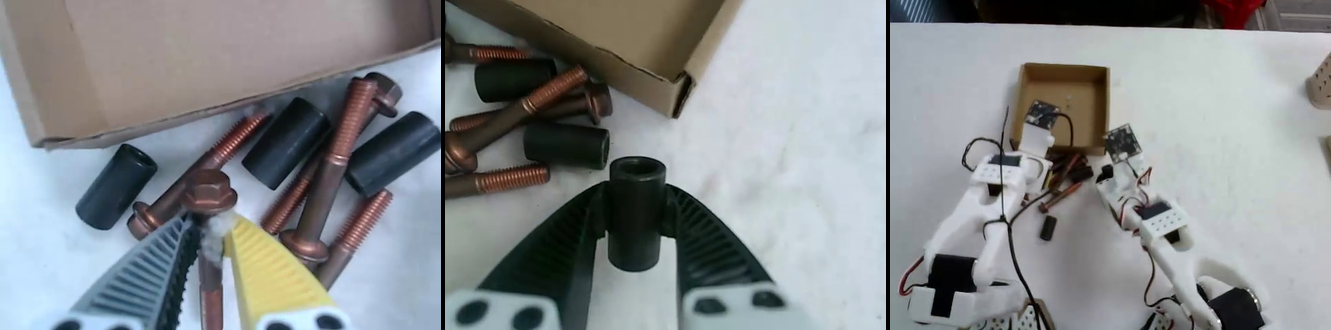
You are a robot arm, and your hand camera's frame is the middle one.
Prompt: the black sleeve @ x=636, y=192 how wide
Measure in centimetres. Answer in a sentence.
Response: The physical width of the black sleeve @ x=636, y=192 comes out to 1.9 cm.

Prompt: Need the black sleeve @ x=636, y=192's length. Measure in centimetres. Answer in a sentence.
Response: From one end to the other, the black sleeve @ x=636, y=192 is roughly 4.2 cm.

Prompt: Depth to the black sleeve @ x=636, y=192, please. Measure in centimetres. Answer in a sentence.
Response: The range from the camera to the black sleeve @ x=636, y=192 is 11.7 cm.

